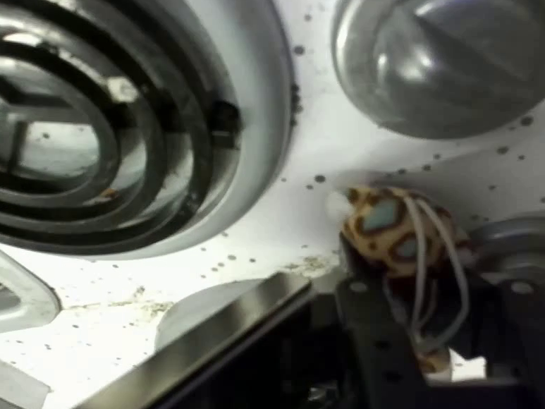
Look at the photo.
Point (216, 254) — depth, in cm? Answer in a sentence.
From where the picture was taken, point (216, 254) is about 18.0 centimetres away.
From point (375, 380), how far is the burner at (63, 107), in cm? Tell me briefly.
Straight-line distance, point (375, 380) to the burner at (63, 107): 9.8 centimetres.
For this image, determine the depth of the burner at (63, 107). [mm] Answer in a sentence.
The range from the camera to the burner at (63, 107) is 132 millimetres.
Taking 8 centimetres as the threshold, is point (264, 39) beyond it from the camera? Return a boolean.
True
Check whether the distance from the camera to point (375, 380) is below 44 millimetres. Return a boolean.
False
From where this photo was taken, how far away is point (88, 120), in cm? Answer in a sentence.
Point (88, 120) sits 12.5 centimetres from the camera.
